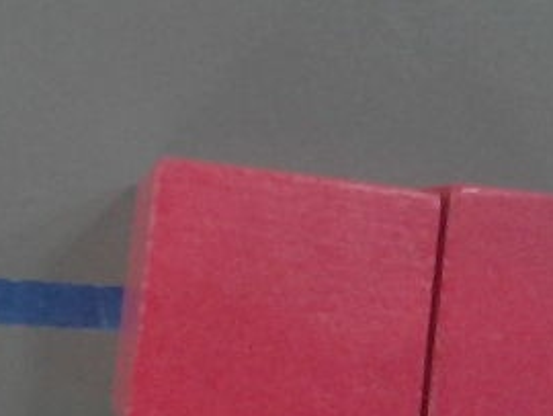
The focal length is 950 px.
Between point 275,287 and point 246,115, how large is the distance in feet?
0.204

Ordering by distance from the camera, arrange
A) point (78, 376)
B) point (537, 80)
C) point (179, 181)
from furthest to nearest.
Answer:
point (537, 80) > point (78, 376) > point (179, 181)

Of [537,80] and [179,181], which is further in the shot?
[537,80]

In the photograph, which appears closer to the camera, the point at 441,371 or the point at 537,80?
the point at 441,371

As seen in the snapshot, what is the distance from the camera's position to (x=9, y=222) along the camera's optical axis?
19.5cm

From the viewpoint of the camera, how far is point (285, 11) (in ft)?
0.692

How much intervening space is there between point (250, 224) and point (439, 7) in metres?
0.089

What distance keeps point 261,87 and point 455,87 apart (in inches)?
1.75

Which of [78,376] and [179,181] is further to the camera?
[78,376]

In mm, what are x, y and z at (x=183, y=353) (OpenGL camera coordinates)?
(-15, -23, -152)

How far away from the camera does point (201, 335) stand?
15.3cm

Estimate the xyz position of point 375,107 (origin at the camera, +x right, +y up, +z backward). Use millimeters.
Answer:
(22, 22, -215)

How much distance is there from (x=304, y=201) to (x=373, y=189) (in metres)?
0.012

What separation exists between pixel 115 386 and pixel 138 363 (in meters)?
0.046

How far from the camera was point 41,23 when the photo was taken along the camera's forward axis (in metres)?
0.199

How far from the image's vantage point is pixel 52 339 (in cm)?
19.6

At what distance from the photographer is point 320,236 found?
0.518 ft

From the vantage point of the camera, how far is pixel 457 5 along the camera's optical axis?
220mm

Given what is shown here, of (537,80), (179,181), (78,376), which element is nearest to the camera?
(179,181)

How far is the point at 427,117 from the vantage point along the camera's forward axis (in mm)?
217

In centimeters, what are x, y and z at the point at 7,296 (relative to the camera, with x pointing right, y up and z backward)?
(-5.6, -1.8, -19.4)

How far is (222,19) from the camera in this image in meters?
0.208

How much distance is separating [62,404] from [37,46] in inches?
2.99
